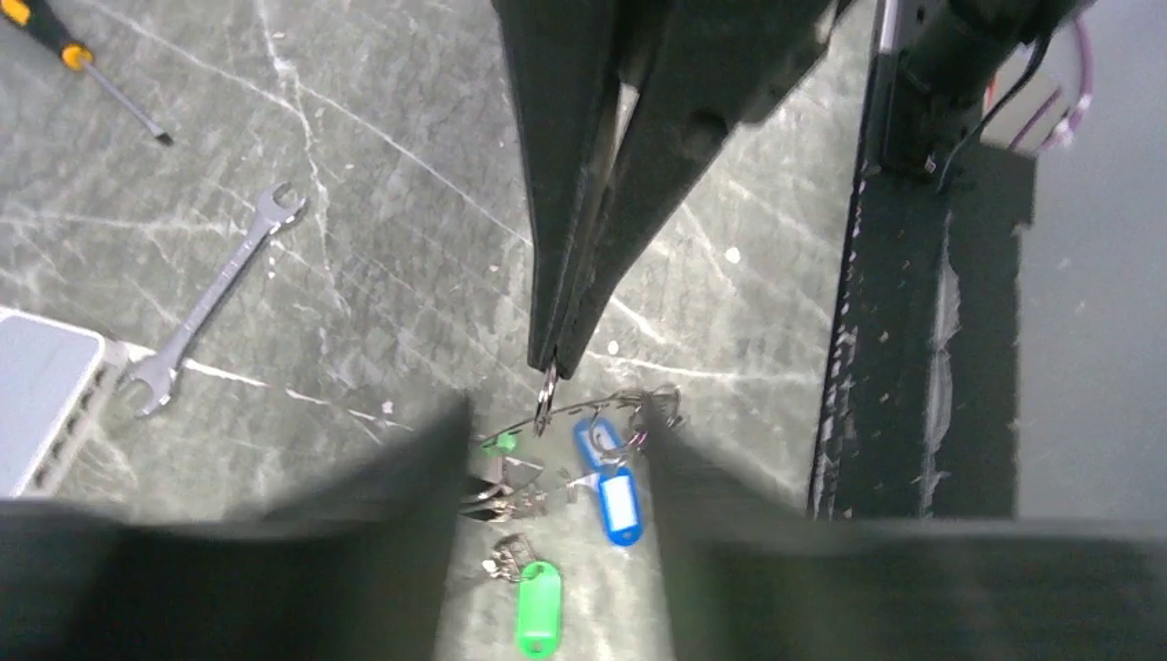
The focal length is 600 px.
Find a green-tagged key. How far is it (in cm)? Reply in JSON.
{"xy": [541, 584], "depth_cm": 32.0}
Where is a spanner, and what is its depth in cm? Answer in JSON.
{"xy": [156, 371], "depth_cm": 35.5}
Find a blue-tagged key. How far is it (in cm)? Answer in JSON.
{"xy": [618, 482], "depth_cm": 33.7}
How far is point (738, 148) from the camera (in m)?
0.433
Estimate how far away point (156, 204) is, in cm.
40.0
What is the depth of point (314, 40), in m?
0.455
